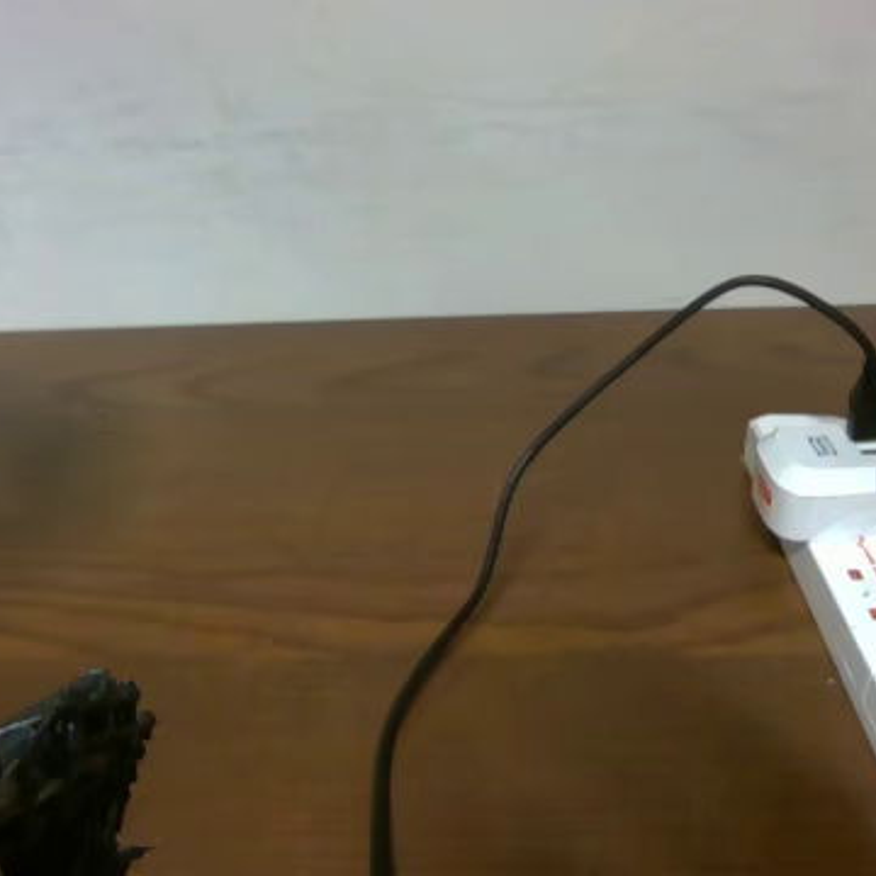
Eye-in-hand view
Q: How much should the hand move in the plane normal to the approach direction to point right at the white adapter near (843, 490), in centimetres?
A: Right 14.0 centimetres, down 8.4 centimetres.
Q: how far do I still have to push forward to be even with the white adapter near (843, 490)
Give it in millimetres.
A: 214 millimetres.
